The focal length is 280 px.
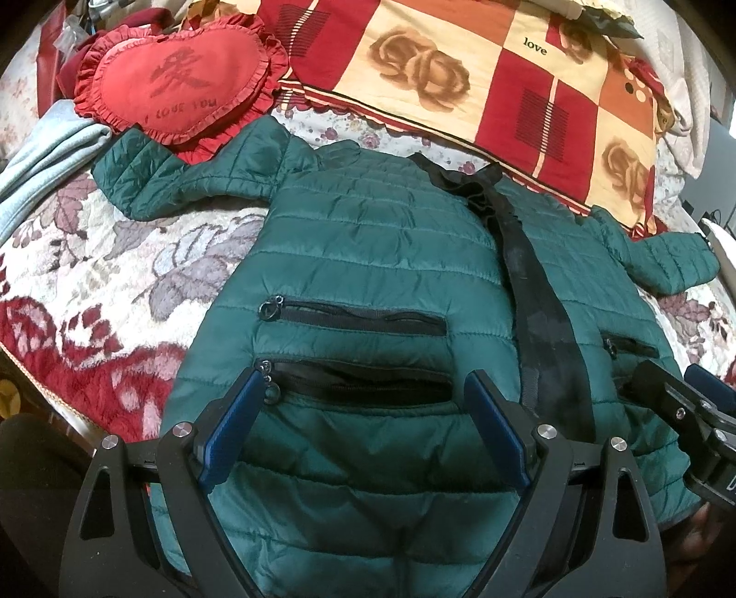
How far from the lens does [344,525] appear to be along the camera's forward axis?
0.351 ft

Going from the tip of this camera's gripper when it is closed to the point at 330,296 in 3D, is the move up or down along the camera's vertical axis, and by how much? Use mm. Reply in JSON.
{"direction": "up", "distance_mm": 38}

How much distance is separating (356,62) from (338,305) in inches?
19.97

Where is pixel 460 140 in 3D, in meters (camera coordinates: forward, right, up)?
(0.431, 0.172, 0.288)

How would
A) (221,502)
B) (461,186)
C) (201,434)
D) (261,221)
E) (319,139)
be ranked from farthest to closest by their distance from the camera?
(319,139)
(461,186)
(261,221)
(221,502)
(201,434)

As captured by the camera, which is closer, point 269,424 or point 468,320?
point 269,424

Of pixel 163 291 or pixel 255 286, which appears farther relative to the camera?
pixel 163 291

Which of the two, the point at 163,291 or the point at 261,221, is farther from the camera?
the point at 261,221

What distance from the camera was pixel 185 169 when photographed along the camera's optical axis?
14.80 inches

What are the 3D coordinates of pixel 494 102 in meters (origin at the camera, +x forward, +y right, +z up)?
(0.408, 0.252, 0.385)

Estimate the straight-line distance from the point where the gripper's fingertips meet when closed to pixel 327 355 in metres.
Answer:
0.035

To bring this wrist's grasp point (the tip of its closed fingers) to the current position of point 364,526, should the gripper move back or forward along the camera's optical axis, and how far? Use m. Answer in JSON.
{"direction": "back", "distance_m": 0.023}

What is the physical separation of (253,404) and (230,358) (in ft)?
0.213

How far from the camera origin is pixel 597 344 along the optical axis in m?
0.173

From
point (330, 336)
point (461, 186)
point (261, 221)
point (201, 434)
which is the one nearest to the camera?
point (201, 434)

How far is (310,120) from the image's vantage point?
44.8 cm

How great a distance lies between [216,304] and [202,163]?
0.739 feet

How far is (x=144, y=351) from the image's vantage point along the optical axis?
0.173 metres

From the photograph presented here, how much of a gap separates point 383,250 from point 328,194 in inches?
3.64

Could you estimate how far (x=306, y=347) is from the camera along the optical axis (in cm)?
16.2

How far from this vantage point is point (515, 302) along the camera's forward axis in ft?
0.618

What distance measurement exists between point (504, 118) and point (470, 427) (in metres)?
0.551

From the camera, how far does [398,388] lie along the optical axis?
147 millimetres

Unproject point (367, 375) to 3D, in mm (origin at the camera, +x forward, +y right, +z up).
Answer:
(152, 2, -41)

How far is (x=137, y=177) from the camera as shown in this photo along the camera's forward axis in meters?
0.307

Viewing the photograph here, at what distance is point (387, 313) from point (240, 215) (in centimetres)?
20.3

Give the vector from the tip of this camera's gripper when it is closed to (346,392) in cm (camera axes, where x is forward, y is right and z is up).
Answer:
(1.5, -0.9, -1.4)
